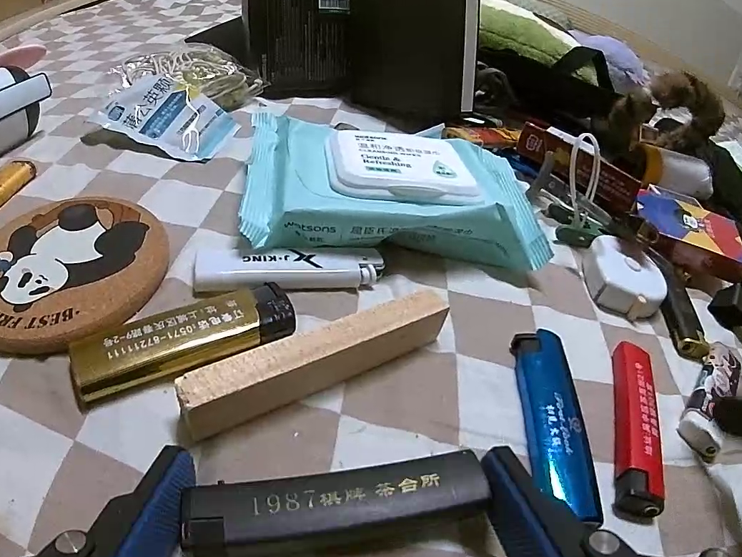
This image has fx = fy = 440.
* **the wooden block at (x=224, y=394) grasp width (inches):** 0.7
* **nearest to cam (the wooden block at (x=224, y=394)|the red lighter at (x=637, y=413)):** wooden block
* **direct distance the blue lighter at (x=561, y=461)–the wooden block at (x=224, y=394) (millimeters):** 104
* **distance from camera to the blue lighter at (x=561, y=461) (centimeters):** 12.2
